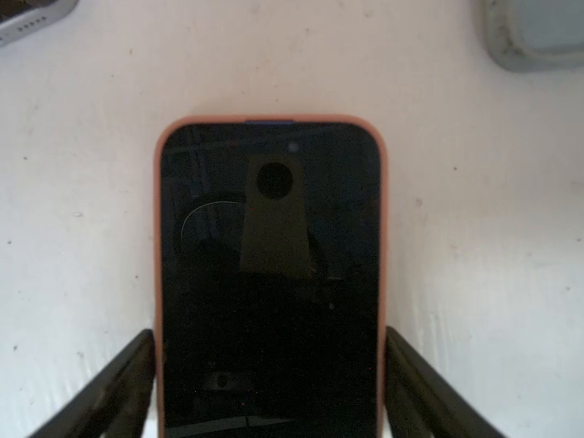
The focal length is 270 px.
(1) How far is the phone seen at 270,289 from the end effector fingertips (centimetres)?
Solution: Looks like 2.2 cm.
